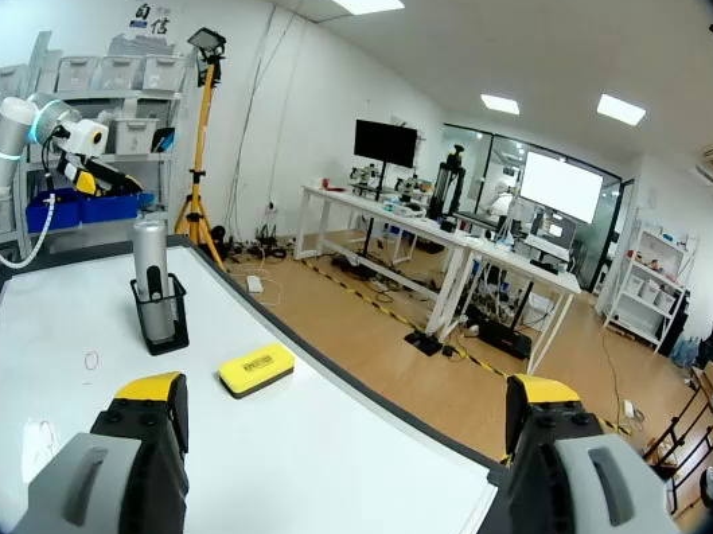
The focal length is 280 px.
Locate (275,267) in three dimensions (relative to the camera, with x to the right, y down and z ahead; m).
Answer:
(-0.754, 0.003, 2.559)

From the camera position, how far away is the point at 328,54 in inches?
104.59

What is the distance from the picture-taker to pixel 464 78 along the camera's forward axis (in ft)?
10.455

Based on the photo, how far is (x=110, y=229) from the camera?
4.884 ft

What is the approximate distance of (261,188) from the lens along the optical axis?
9.199ft

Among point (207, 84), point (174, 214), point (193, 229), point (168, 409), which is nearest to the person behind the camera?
point (168, 409)

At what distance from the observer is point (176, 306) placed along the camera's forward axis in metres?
0.347

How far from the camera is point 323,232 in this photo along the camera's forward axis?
2.993 metres

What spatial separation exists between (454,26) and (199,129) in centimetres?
250.2

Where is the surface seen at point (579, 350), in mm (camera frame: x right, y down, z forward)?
(2203, 844, 2075)

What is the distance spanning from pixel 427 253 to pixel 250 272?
8.434 ft

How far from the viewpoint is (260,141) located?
8.359 feet

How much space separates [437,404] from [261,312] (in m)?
1.246

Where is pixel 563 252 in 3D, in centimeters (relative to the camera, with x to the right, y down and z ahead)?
(144.2, -8.8, 159.5)

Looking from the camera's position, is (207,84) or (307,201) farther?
(307,201)

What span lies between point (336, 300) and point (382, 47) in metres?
3.165

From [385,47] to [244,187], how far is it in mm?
2522

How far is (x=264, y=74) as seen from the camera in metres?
2.226

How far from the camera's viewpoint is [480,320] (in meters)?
2.272

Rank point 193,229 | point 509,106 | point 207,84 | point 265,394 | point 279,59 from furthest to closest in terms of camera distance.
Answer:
point 509,106, point 279,59, point 193,229, point 207,84, point 265,394

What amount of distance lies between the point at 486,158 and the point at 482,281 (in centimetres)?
358.0

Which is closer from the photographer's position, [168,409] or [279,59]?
[168,409]

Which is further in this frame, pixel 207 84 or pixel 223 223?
pixel 223 223
